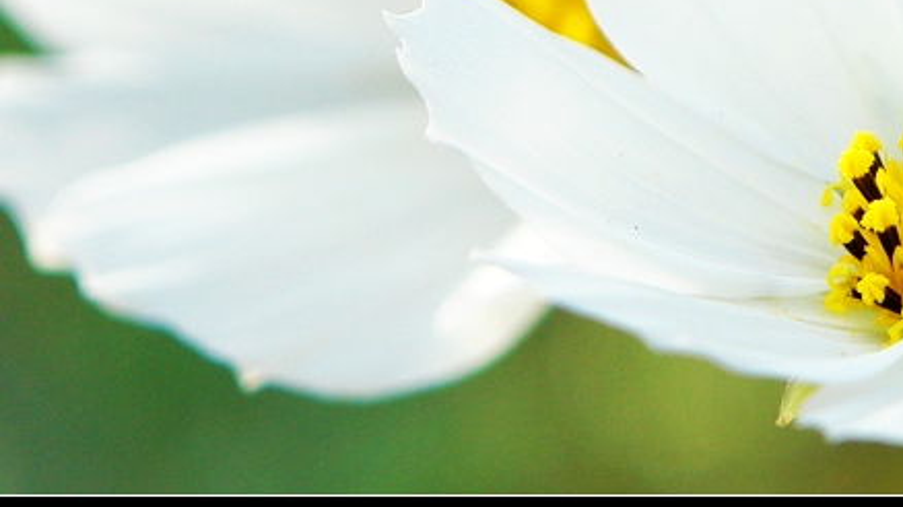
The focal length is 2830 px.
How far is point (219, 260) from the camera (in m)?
0.156
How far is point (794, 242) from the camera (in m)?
0.138
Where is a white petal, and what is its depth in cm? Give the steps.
Pixel: (302, 250)
Edge pixels: (46, 217), (537, 299)
Size in the image = sqrt((537 - 46)^2 + (299 - 217)^2) = 498 px
True size ≈ 2.8 cm
Distance from the camera = focal length * true size / size in the image = 2830 * 2.8 / 498 = 15.9 cm
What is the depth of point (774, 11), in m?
0.137
